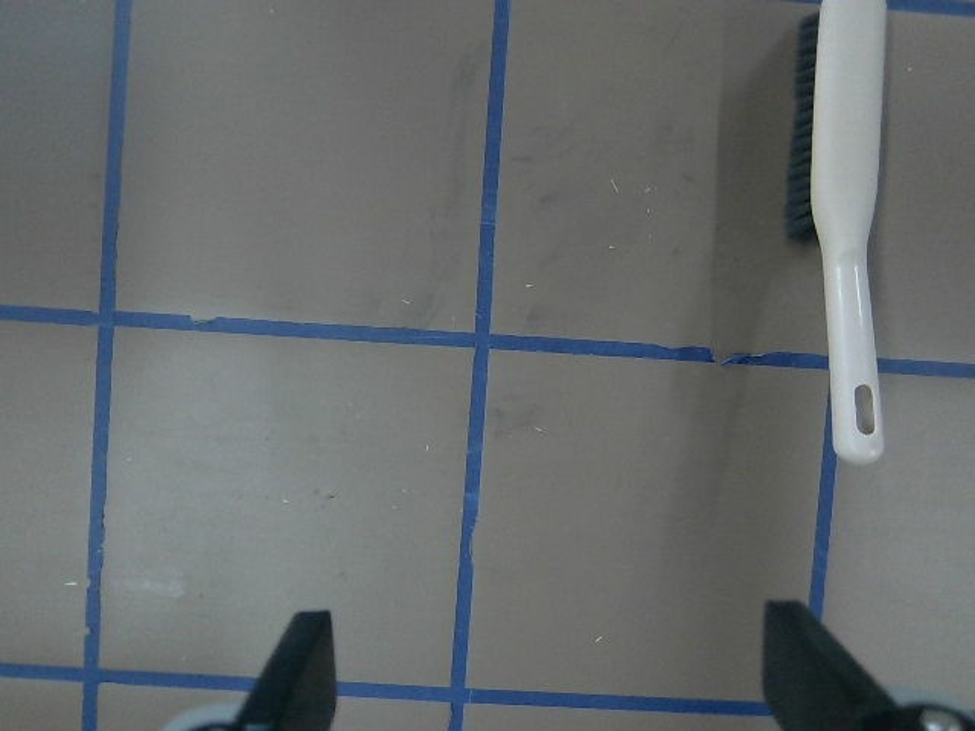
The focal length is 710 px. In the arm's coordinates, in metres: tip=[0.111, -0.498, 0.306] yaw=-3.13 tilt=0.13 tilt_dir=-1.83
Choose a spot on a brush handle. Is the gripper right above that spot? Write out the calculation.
Brush handle: pixel (855, 389)
Where the gripper would land: (497, 465)
Gap right in the picture ≈ 0.198 m
Gap up in the picture ≈ 0.047 m
Picture right, in the arm's axes = (cos(yaw), sin(yaw)) = (cos(-3.13), sin(-3.13)) = (-1.000, -0.012)
Picture up, in the arm's axes = (-sin(yaw), cos(yaw)) = (0.012, -1.000)
Move = gap right * picture right + gap up * picture up = 0.198 * (-1.000, -0.012) + 0.047 * (0.012, -1.000) = (-0.197, -0.049) m
Target = tip + move = (0.111, -0.498) + (-0.197, -0.049) = (-0.086, -0.547) m
Distance to move = sqrt((-0.197)^2 + (-0.049)^2) = 0.203 m
Lined up (within 0.02 m)? 0.203 >= 0.02, so no
